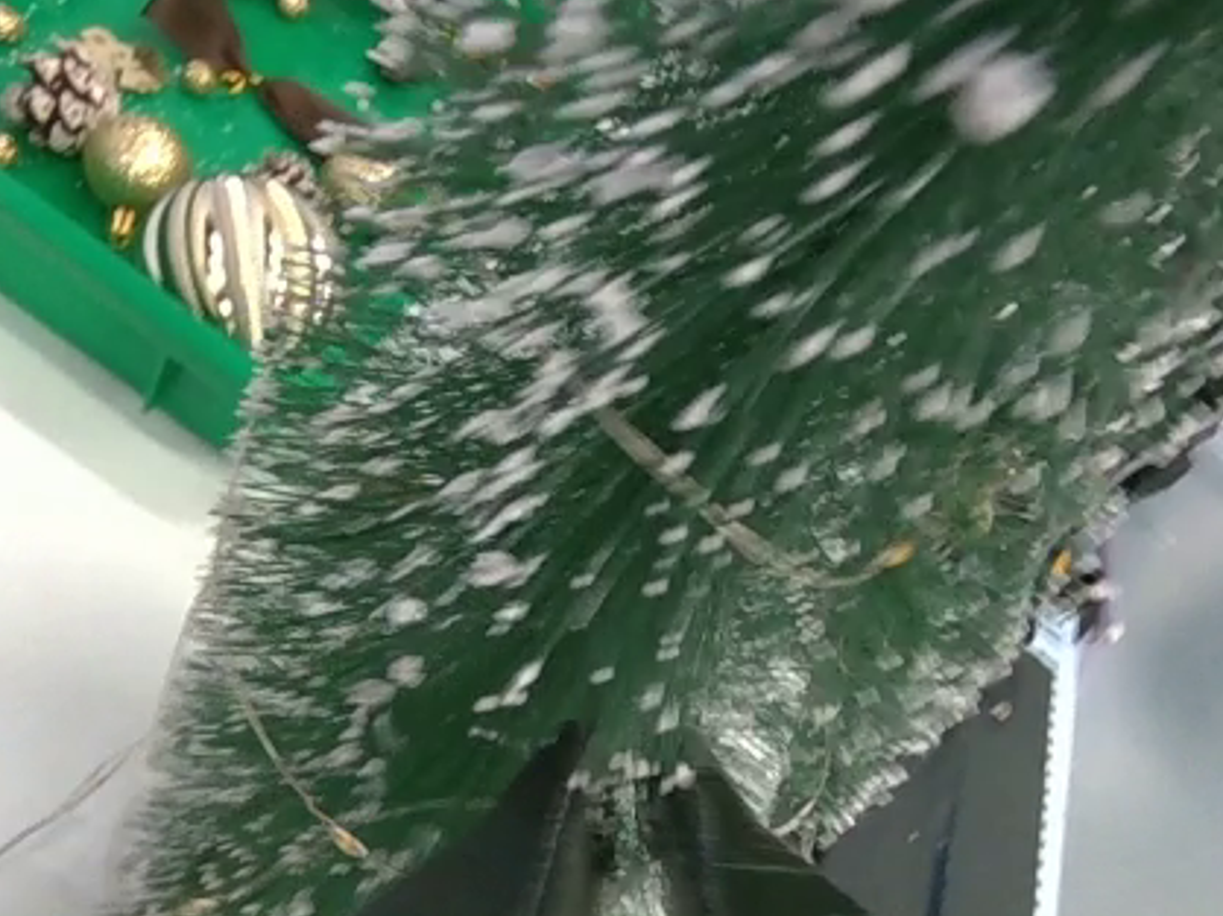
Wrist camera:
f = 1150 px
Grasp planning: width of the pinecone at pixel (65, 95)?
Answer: about 3.4 centimeters
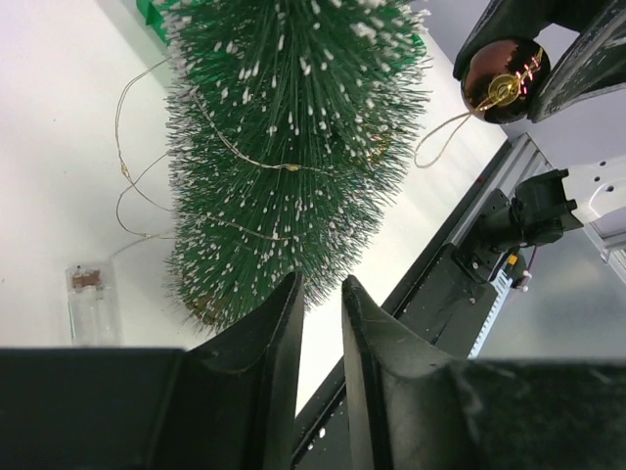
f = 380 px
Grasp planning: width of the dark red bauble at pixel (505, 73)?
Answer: about 3.0 centimeters
